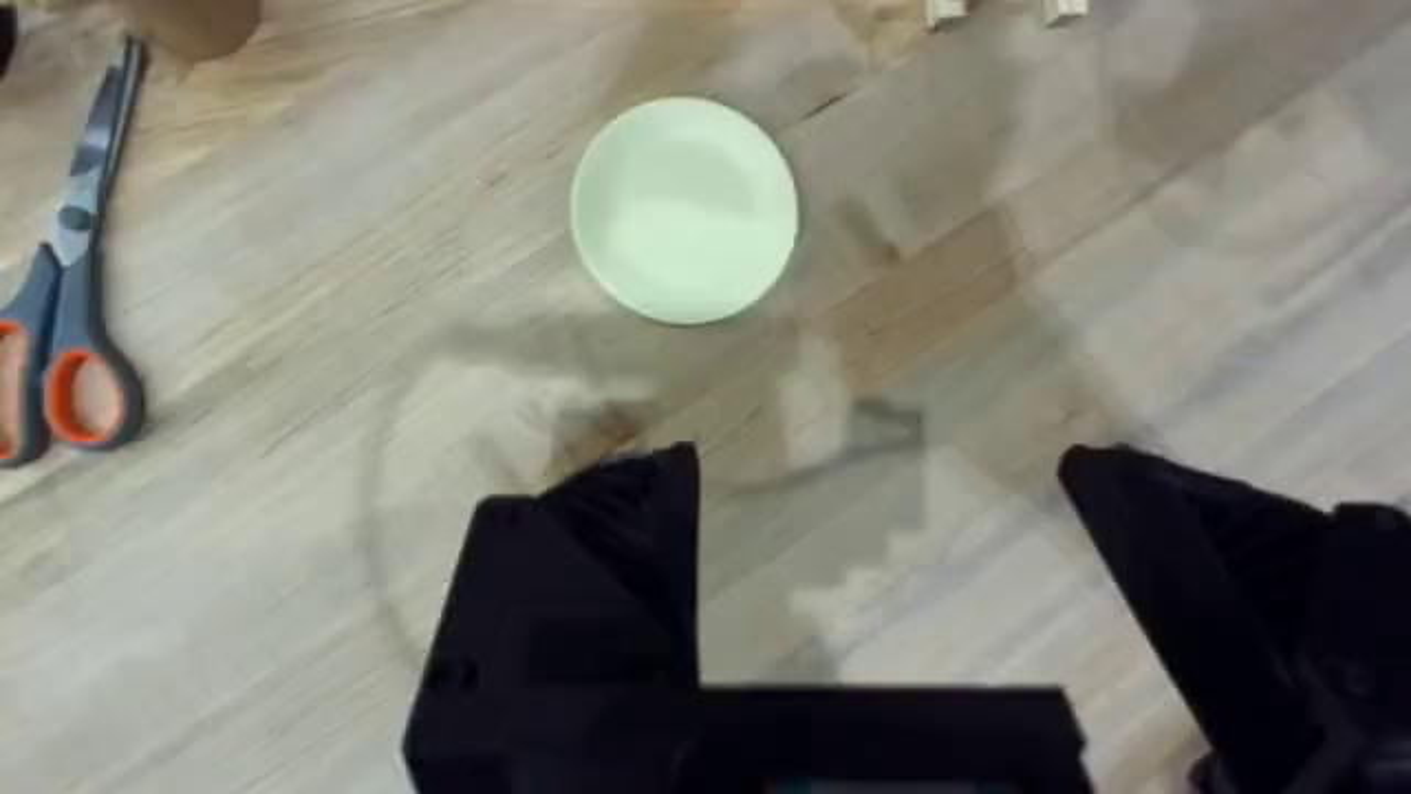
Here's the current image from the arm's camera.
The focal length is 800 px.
Check whether the width of the plate at <684, 210> is under 11 in.
yes
What distance is the plate at <684, 210> from the camera at in inches? Leave out the unit.
16.1
